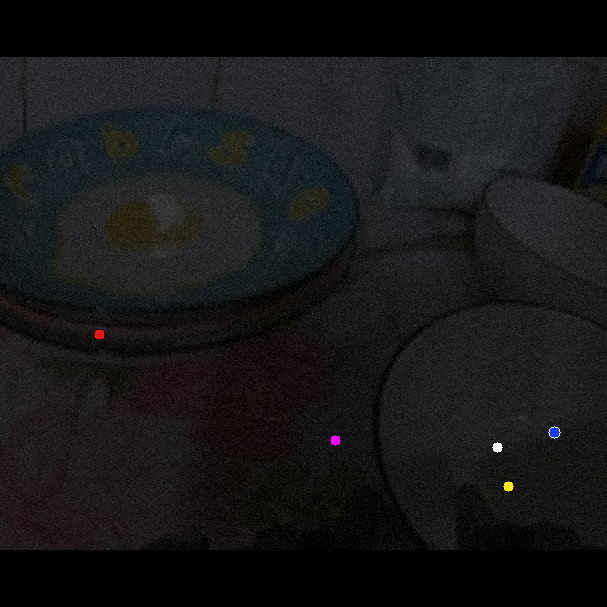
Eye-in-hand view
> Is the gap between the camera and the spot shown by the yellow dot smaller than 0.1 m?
no
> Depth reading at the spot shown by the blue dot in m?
~0.20 m
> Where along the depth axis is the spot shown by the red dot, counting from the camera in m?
~0.19 m
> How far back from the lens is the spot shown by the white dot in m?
~0.20 m
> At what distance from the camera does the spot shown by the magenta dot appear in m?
~0.21 m
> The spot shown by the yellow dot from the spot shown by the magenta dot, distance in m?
~0.07 m
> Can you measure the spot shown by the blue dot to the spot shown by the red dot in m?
~0.18 m
